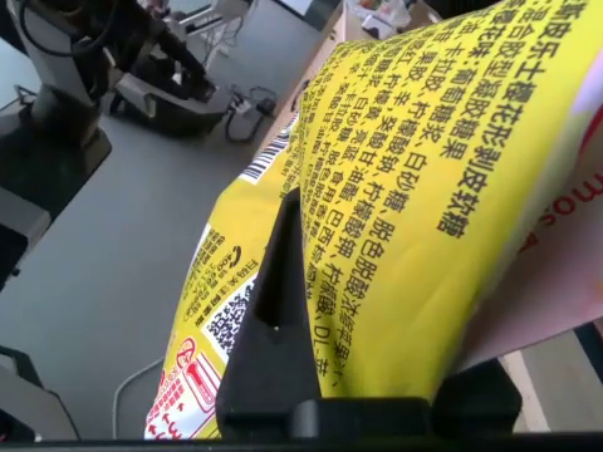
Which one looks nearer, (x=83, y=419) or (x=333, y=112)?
(x=333, y=112)

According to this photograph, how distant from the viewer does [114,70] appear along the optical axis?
565 mm

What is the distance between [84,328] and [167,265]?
15.15 inches

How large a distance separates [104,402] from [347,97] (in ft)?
4.239

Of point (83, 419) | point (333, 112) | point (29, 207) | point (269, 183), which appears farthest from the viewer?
point (83, 419)

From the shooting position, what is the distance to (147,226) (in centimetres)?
164.5

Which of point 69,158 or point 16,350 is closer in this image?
point 69,158

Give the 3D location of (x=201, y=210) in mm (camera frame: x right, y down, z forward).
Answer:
(-453, -73, 1860)

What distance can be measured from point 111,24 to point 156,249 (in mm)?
1166

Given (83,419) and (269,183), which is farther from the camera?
(83,419)

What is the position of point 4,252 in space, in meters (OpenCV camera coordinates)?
(-0.375, 0.034, 0.511)

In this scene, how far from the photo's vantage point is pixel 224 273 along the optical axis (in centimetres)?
12.7

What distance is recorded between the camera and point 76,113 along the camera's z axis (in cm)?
61.2

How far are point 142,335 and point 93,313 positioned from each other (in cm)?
16.9

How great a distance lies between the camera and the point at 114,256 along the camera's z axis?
1.475 meters

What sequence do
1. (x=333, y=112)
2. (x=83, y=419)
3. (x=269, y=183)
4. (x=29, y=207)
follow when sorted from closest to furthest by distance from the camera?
1. (x=333, y=112)
2. (x=269, y=183)
3. (x=29, y=207)
4. (x=83, y=419)

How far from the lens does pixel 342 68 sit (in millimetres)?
103

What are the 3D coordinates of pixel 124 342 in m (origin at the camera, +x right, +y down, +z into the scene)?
(-0.553, 0.364, 1.278)

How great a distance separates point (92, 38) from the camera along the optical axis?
21.03 inches

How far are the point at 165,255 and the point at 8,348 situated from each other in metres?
0.591

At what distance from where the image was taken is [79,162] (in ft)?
2.126

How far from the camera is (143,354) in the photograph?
128.0 centimetres

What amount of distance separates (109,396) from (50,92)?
89.8cm
